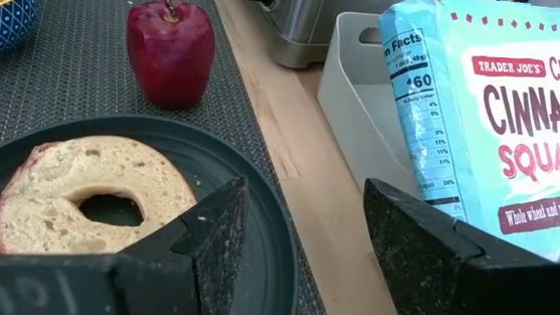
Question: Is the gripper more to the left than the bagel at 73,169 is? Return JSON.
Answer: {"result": false}

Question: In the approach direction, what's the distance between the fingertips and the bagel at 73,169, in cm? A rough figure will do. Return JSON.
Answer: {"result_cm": 7}

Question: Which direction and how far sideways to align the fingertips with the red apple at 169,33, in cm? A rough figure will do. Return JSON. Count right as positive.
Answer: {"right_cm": -8}

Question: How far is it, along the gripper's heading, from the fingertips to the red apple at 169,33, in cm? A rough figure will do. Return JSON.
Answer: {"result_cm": 13}

